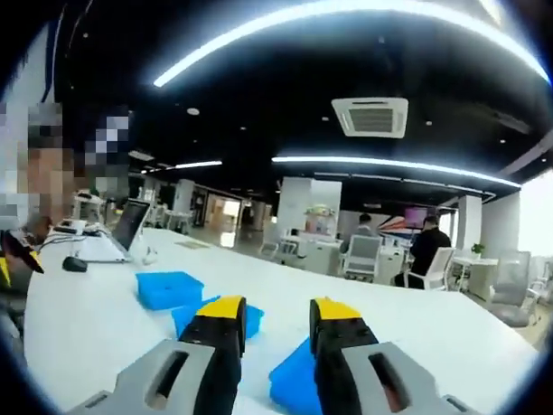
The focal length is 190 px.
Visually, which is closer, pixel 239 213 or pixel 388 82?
pixel 388 82

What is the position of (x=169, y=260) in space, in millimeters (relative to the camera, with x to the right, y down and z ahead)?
(-478, 236, 736)

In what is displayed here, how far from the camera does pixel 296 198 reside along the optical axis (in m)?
4.151

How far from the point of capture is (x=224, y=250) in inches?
48.80

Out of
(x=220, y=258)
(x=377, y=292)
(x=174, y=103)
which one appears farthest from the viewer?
(x=174, y=103)

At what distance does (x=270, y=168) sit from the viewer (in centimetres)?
435.1

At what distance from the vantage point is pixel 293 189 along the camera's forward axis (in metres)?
4.201

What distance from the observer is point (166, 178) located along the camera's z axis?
4682 millimetres

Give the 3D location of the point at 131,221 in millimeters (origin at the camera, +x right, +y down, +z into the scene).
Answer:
(-624, 56, 651)

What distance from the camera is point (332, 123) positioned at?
2476 mm

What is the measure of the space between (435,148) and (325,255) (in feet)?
8.308

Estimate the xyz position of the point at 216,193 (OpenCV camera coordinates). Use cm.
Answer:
(-144.1, -32.8, 443.7)

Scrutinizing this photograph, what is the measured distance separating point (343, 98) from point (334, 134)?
0.848 metres

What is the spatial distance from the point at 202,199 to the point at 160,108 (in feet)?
7.968

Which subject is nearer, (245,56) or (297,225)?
(245,56)

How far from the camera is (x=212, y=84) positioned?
205.6 cm

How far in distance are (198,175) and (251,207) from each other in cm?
167.4

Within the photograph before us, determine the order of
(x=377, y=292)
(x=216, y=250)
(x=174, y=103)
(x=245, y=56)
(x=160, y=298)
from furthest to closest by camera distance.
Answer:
1. (x=174, y=103)
2. (x=245, y=56)
3. (x=216, y=250)
4. (x=377, y=292)
5. (x=160, y=298)

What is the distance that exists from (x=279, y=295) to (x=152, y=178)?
5450 millimetres

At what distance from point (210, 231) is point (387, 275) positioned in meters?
3.742

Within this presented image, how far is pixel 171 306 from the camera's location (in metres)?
0.367

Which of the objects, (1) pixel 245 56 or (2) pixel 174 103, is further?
(2) pixel 174 103

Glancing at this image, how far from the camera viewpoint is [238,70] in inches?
69.89
